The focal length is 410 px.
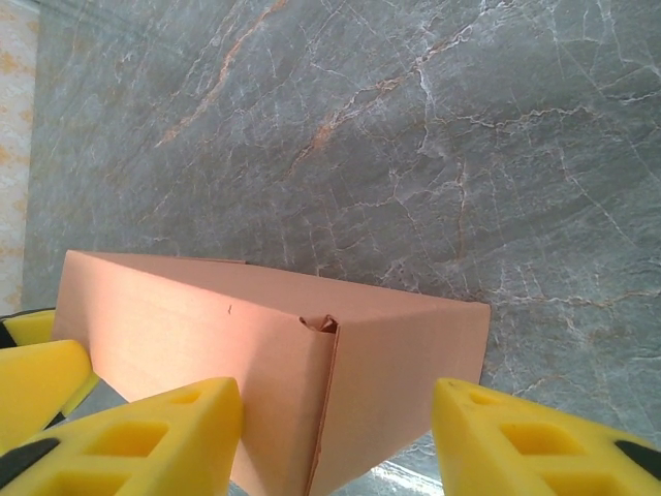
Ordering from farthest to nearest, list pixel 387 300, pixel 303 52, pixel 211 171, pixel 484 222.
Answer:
pixel 211 171, pixel 303 52, pixel 484 222, pixel 387 300

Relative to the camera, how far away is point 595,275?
138mm

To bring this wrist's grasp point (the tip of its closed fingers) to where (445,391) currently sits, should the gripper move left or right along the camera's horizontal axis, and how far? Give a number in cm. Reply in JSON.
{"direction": "right", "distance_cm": 2.3}

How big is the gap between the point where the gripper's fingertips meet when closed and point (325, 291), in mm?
46

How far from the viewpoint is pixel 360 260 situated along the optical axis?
7.89 inches

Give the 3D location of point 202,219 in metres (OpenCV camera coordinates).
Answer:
(-0.094, -0.018, 0.288)

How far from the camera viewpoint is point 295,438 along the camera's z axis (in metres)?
0.084

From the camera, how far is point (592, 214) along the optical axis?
0.140m

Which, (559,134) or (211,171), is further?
(211,171)

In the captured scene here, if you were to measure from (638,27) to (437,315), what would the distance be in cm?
11.9

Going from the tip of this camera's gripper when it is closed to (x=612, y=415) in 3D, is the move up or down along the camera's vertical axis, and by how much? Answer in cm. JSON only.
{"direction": "down", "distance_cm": 2.2}

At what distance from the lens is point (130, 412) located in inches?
2.86

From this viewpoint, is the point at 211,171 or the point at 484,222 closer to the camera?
the point at 484,222

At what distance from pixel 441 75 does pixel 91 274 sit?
0.561ft

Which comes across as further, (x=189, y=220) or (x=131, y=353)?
(x=189, y=220)

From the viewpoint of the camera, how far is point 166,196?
1.053 feet

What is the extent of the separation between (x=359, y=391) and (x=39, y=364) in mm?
115

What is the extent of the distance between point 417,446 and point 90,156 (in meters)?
0.429

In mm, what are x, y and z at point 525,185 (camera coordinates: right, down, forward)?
(73, -23, 155)

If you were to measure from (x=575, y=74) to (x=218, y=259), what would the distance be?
0.211 meters

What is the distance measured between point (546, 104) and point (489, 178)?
0.033 metres

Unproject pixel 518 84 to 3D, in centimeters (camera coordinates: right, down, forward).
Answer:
(7.3, -6.3, 15.8)

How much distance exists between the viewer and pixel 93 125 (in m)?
0.425

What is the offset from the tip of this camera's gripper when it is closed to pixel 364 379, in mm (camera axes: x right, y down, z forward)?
(6, -4, 0)

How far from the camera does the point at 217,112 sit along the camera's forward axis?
0.934 ft

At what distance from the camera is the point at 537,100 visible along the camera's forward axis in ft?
0.504

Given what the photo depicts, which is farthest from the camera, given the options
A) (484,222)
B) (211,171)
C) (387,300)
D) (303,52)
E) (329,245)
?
(211,171)
